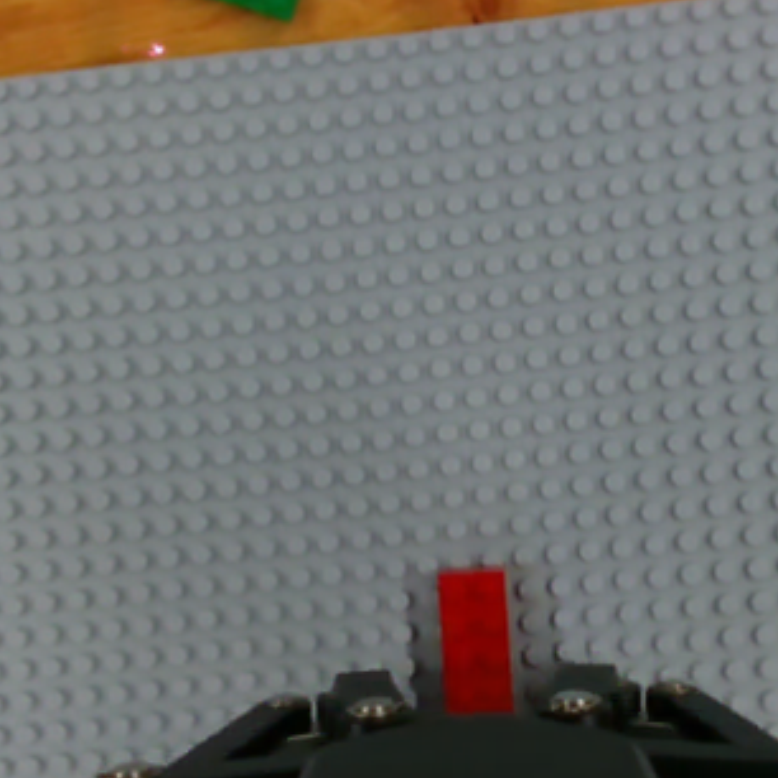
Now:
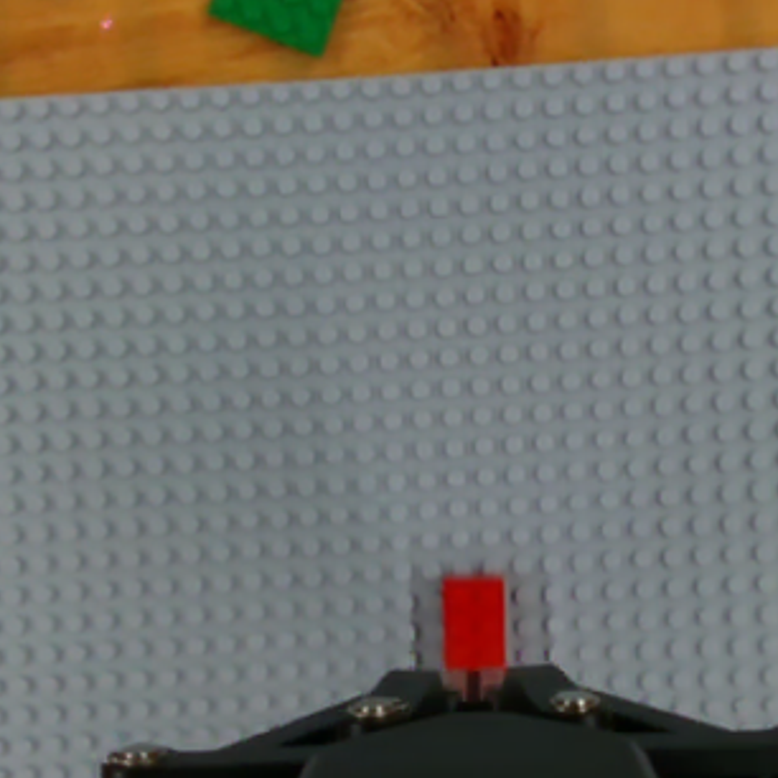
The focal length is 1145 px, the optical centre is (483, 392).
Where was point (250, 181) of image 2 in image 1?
[220, 158]
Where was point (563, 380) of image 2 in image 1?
[561, 355]
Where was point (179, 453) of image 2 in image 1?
[154, 451]
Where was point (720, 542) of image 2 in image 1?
[739, 523]
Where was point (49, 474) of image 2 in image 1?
[17, 478]
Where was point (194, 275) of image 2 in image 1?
[163, 261]
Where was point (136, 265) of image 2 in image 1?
[101, 253]
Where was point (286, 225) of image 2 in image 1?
[259, 202]
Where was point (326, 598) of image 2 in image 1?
[316, 600]
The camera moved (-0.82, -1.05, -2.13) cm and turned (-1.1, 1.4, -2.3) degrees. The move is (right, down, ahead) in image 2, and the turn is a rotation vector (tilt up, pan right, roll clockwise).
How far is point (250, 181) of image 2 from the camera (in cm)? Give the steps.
Match in image 1: (220, 158)
Lens distortion: small
Without the rotation = (220, 158) rotated by (1.1, -1.4, 2.3) degrees = (199, 123)
Disparity in y = 123 - 181 = -58 px
Pixels from centre = 123 - 392 = -269 px
Depth = (focal length · move down - pixels from centre · move ahead) / disparity = (1145 · (-1.05) - (-269) · (-2.13)) / (-58) = (-1202.25 - 572.97) / (-58) = -1775.22 / (-58) = 30.6 cm
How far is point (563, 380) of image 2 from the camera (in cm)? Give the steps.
Match in image 1: (561, 355)
Lens distortion: small
Without the rotation = (561, 355) rotated by (1.1, -1.4, 2.3) degrees = (535, 336)
Disparity in y = 336 - 380 = -44 px
Pixels from centre = 336 - 392 = -56 px
Depth = (focal length · move down - pixels from centre · move ahead) / disparity = (1145 · (-1.05) - (-56) · (-2.13)) / (-44) = (-1202.25 - 119.28) / (-44) = -1321.53 / (-44) = 30.0 cm
